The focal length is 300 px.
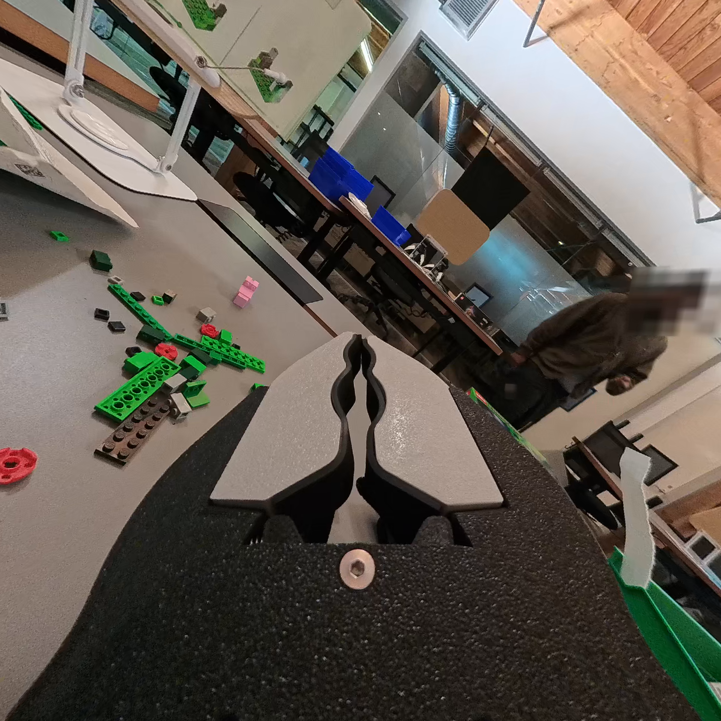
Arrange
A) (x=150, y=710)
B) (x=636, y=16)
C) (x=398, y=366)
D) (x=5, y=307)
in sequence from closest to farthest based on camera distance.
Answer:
(x=150, y=710)
(x=398, y=366)
(x=5, y=307)
(x=636, y=16)

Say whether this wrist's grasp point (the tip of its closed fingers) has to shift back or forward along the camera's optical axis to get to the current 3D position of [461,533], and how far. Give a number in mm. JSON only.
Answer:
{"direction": "back", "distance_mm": 84}

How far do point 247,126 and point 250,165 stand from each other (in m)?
1.160

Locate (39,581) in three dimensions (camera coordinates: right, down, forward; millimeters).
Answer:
(-127, 87, 120)

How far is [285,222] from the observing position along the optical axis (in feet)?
7.431

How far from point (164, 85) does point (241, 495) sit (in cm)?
327.1

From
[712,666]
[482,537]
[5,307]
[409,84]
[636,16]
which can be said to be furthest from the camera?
[409,84]

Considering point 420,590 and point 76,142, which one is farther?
point 76,142

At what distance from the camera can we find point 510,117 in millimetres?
3104

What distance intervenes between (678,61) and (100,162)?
4415 millimetres

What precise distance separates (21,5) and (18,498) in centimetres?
72.8

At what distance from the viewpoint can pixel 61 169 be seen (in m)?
0.250

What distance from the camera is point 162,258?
0.327 metres

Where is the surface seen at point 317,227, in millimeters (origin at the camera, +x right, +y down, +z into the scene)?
(-412, -1276, 2899)

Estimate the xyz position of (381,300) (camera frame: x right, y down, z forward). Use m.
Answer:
(0.219, -0.630, 3.181)

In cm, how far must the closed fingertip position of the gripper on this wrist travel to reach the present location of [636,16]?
444.9

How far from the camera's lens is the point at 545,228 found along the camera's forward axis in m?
3.385

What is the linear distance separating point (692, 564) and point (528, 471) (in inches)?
102.03

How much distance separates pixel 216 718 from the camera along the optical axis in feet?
0.118

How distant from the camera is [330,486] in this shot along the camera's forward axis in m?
0.069

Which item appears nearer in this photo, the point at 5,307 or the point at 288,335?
the point at 5,307

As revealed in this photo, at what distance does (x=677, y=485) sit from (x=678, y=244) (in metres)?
2.903

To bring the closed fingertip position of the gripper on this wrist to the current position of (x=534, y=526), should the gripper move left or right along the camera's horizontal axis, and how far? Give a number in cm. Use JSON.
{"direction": "right", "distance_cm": 3.4}

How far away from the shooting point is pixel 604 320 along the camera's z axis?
1.645 metres

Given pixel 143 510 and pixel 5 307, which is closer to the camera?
pixel 143 510

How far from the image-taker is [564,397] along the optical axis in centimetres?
189.7

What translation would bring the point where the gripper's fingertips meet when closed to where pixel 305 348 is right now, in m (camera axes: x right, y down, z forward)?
(-0.075, -0.007, 0.265)
